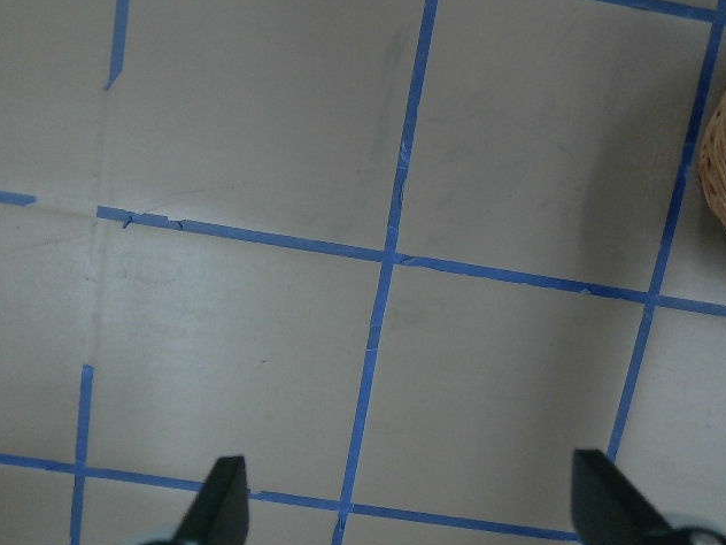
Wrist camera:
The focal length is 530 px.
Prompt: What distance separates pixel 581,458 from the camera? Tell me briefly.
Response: The depth is 13.8 centimetres.

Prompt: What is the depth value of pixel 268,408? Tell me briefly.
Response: I'd estimate 48.2 centimetres.

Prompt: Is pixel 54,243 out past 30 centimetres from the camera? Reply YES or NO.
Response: YES

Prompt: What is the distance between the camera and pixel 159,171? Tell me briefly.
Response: Maybe 44.6 centimetres.

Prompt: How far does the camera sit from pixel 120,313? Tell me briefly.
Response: About 46.6 centimetres from the camera.

